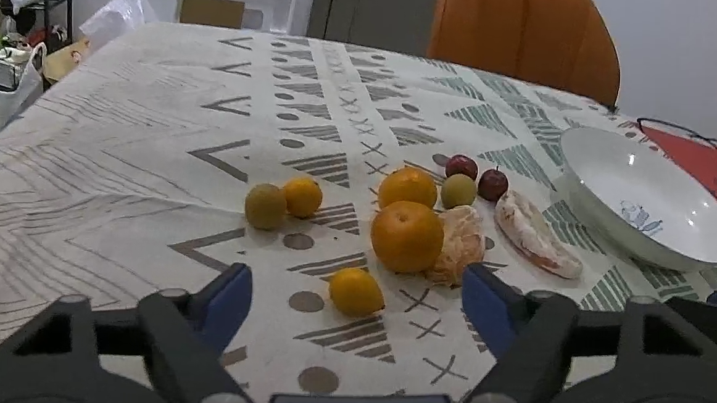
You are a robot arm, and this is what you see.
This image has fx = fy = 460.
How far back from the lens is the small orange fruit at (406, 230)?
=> Maybe 24.9 centimeters.
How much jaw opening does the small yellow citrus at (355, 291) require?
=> I'd say 2.4 centimeters.
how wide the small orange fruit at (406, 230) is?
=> Something like 4.1 centimeters.
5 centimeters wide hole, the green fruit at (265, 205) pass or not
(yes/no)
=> yes
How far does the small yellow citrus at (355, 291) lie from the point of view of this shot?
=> I'd estimate 22.3 centimeters.
